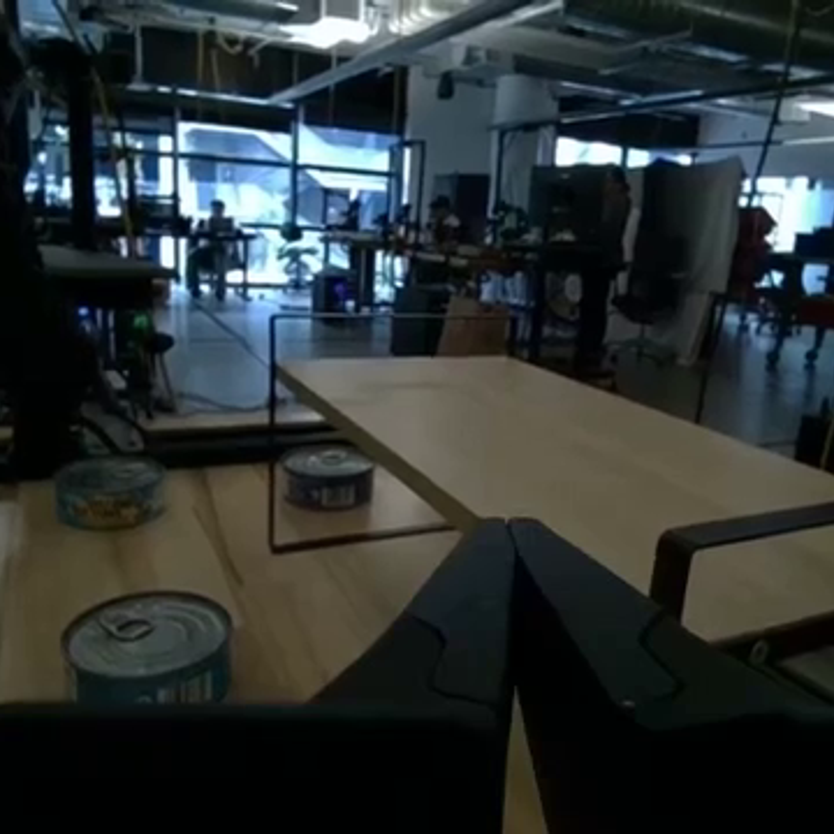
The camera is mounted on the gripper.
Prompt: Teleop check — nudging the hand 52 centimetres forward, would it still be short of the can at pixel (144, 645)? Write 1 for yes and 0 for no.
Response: 0

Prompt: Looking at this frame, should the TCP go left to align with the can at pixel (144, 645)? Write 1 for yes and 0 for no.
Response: 1

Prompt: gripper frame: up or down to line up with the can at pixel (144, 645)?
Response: down

